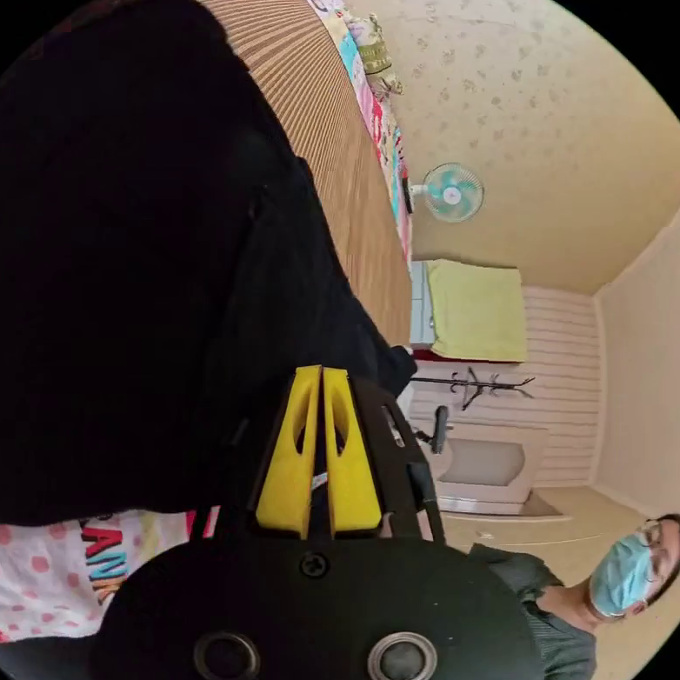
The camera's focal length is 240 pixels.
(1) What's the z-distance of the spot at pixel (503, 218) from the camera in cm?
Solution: 198 cm.
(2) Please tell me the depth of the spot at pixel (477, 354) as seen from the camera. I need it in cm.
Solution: 256 cm.
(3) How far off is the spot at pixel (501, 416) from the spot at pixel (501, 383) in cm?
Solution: 40 cm.
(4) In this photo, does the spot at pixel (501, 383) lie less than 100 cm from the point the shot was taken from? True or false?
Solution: False.
